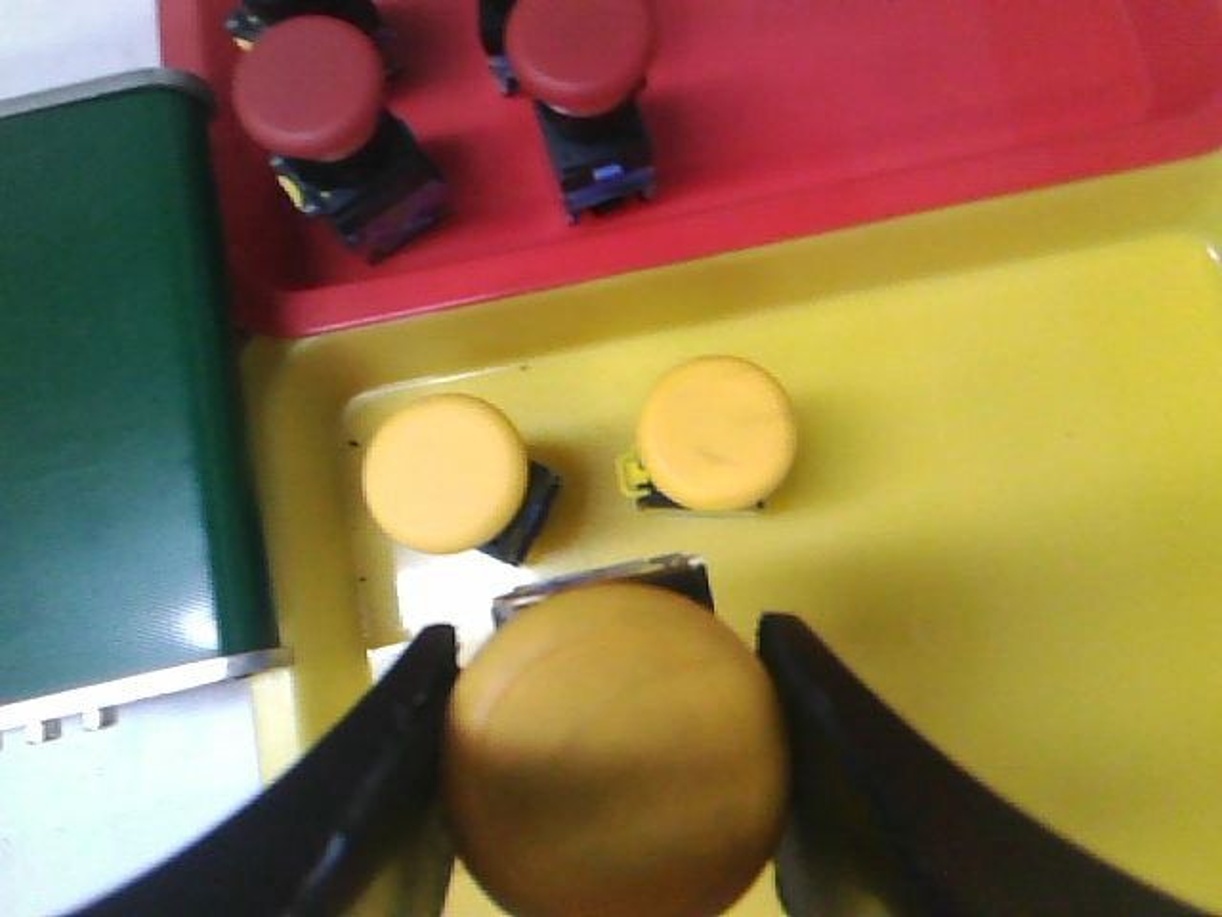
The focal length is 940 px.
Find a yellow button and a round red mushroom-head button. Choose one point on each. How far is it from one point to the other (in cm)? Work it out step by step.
Yellow button: pixel (447, 459), depth ≈ 21.7 cm
Round red mushroom-head button: pixel (308, 85), depth ≈ 23.6 cm
Gap in the image plane ≈ 10.0 cm
Depth gap = 23.6 - 21.7 = 1.9 cm
Straight-line distance = √(gap in the image plane² + depth gap²) = √(10.0² + 1.9²) = 10.2 cm
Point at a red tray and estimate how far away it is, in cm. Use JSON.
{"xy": [804, 115], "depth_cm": 31.2}
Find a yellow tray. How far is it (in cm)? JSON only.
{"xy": [995, 520], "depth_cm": 28.7}
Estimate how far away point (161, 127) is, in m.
0.245
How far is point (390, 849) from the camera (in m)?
0.077
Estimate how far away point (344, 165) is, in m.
0.254
